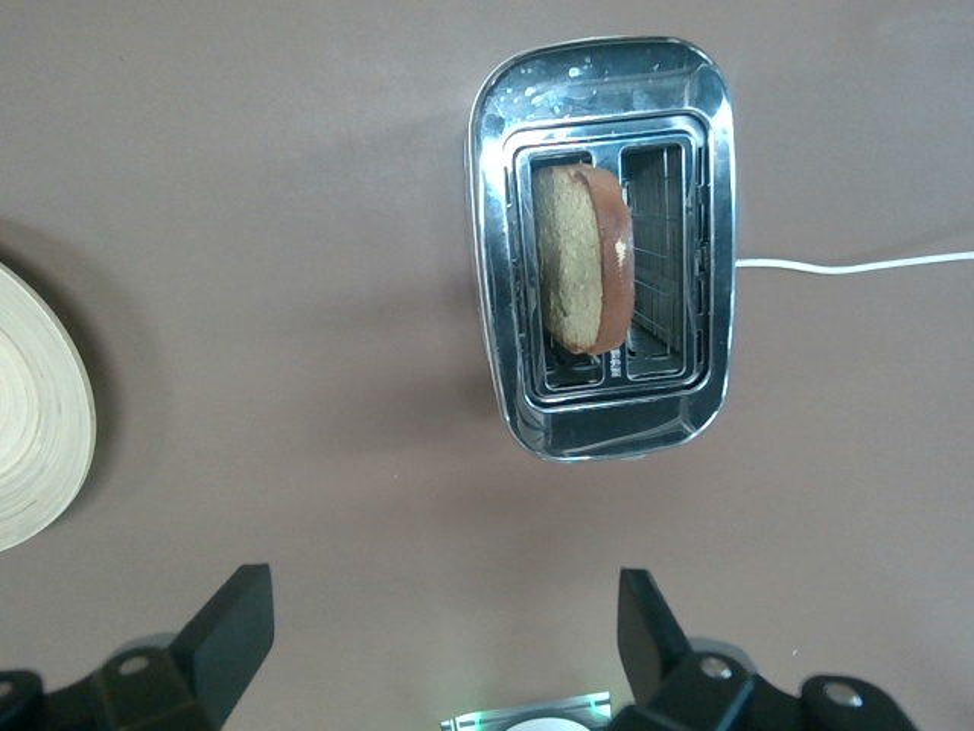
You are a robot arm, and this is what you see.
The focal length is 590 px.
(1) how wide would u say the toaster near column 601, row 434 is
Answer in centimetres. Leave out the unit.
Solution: 15.5
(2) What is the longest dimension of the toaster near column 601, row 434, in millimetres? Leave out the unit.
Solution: 246
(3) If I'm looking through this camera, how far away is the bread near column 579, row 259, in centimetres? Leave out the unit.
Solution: 32.7
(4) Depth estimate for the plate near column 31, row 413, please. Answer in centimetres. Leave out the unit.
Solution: 52.1
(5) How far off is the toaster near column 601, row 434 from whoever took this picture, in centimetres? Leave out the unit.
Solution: 37.9
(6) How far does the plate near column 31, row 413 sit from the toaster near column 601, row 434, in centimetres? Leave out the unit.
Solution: 50.3
